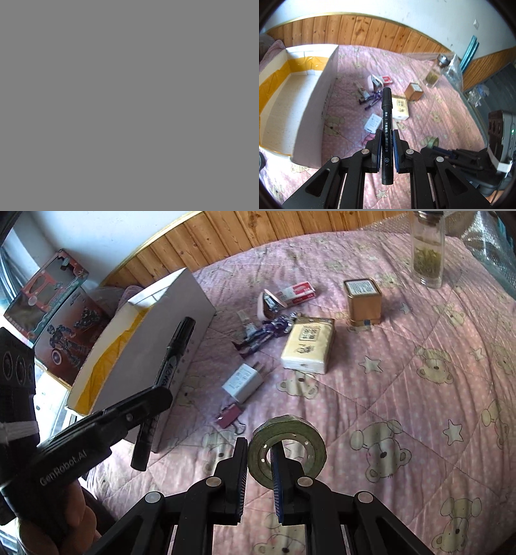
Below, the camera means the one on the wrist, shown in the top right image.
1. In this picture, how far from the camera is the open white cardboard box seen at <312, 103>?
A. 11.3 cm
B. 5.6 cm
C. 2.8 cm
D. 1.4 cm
A
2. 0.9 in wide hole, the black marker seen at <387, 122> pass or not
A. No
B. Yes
B
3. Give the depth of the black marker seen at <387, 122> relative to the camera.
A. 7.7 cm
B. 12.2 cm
B
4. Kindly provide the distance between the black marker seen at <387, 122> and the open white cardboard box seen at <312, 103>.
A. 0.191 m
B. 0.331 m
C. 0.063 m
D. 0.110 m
D
